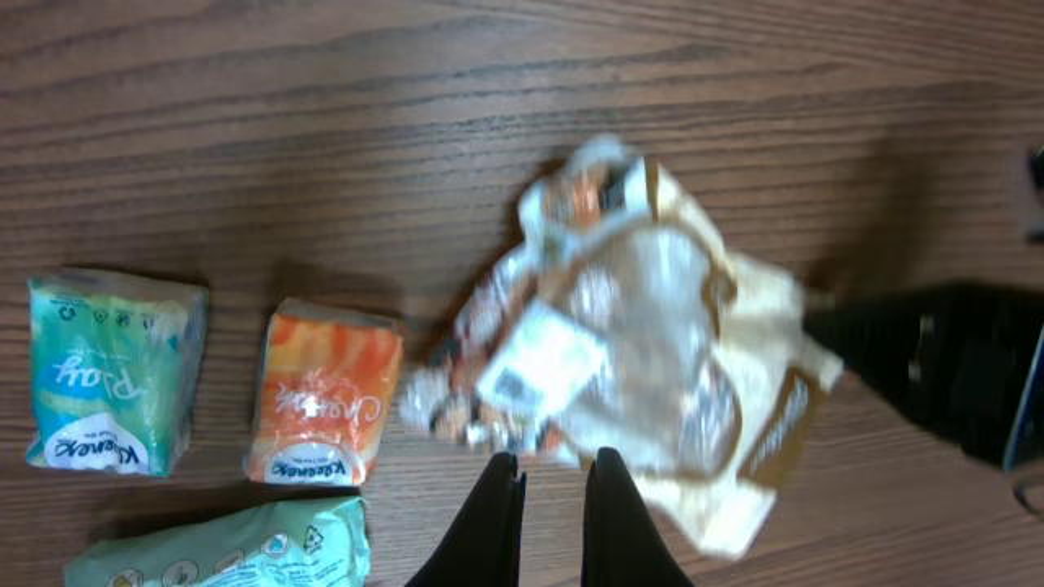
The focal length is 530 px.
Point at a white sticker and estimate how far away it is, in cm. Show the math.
Location: (542, 369)
Endpoints: (514, 412), (574, 322)
Span in the image = √((574 - 514)² + (412 - 322)²) = 108 px
Physical span ≈ 5.0 cm
Depth = focal length · physical span / span in the image = 530 · 5.0 / 108 = 24.5 cm
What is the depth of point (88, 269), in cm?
20.7
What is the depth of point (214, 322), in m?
0.224
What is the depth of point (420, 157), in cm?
22.7
